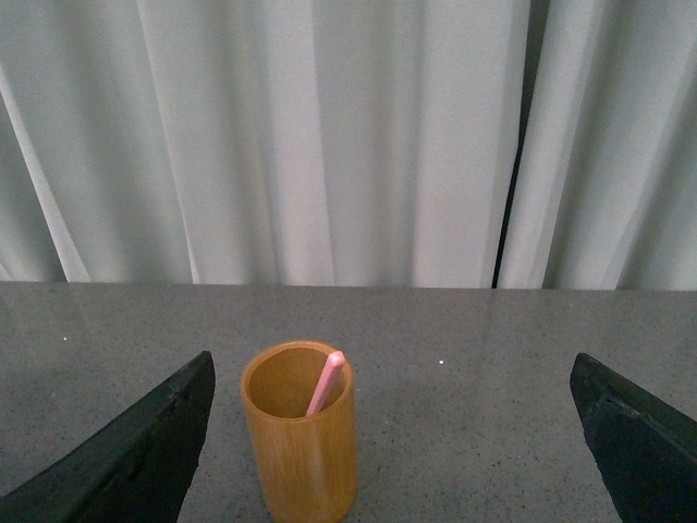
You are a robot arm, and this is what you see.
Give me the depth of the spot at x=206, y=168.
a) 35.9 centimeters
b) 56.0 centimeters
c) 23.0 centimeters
b)
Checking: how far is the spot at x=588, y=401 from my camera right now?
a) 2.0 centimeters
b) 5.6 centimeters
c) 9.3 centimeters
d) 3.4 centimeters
c)
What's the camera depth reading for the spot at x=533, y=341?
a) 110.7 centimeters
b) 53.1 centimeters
b)
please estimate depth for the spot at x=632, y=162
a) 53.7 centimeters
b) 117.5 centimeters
a)
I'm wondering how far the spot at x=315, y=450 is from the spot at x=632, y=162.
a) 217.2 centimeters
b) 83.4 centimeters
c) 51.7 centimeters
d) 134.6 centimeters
c)
